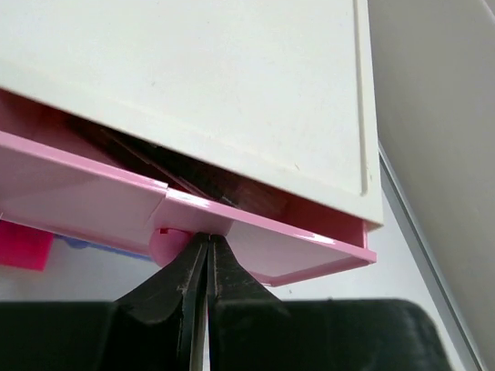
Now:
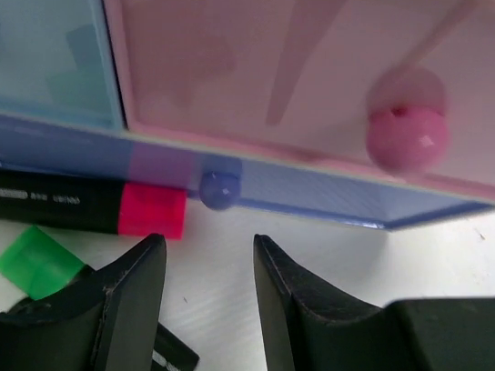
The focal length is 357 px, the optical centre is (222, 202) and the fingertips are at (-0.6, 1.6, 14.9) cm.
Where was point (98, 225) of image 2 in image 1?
out of view
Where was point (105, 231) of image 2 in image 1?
out of view
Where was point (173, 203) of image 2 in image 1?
[40, 241]
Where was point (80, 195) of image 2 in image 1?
out of view
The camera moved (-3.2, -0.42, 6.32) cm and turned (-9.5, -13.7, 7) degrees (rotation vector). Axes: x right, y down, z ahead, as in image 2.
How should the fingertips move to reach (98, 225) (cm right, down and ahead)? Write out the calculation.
Match in image 1: out of view, so can't triangulate
Depth ≈ 17.6 cm
Right of the camera = (x - centre x) * depth / focal length = (98 - 222) * 17.6 / 357 = -6.1 cm
Down from the camera = (y - centre y) * depth / focal length = (225 - 202) * 17.6 / 357 = 1.1 cm
Offset = (right, down, depth) - fingertips = (-6.1, 1.1, 17.6) - (-0.6, 1.6, 14.9) = (-5.5, -0.5, 2.7) cm
Would the fingertips close on that exact spot? no
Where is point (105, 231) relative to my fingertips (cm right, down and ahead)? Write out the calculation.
Match in image 1: out of view, so can't triangulate
Depth ≈ 17.9 cm
Right of the camera = (x - centre x) * depth / focal length = (105 - 222) * 17.9 / 357 = -5.9 cm
Down from the camera = (y - centre y) * depth / focal length = (231 - 202) * 17.9 / 357 = 1.5 cm
Offset = (right, down, depth) - fingertips = (-5.9, 1.5, 17.9) - (-0.6, 1.6, 14.9) = (-5.3, -0.1, 3.0) cm
Would the fingertips close on that exact spot? no
